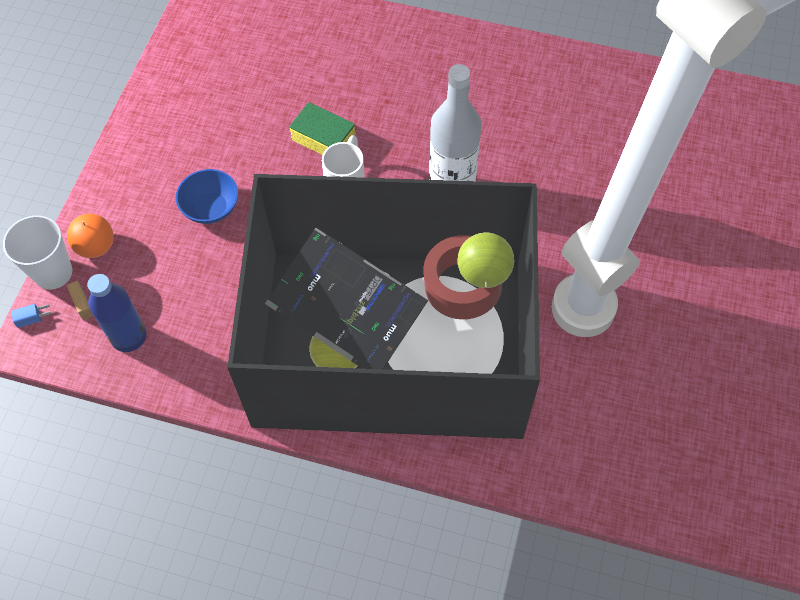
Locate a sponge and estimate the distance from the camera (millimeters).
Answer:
(320,128), 1692 millimeters

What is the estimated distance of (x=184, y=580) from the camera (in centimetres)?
211.8

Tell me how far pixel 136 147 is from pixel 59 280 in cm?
28.4

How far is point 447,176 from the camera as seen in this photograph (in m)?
1.572

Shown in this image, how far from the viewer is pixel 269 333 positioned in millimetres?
1557

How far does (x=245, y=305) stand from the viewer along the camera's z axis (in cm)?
137.3

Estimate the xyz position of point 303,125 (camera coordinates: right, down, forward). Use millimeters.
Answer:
(-162, -293, 1695)

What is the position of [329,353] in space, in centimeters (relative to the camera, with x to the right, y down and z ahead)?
(-9.8, 7.5, 140.7)

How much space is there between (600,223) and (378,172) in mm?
482

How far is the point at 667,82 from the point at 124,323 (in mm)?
834

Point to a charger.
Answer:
(28, 315)

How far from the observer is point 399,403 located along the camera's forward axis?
137.6 cm

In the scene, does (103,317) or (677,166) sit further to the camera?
(677,166)

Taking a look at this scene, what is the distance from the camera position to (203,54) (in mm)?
1820

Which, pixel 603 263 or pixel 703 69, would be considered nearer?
pixel 703 69

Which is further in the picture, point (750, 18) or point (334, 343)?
point (334, 343)

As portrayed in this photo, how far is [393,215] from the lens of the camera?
4.928 ft

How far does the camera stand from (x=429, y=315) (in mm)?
1483

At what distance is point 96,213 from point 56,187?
1000mm
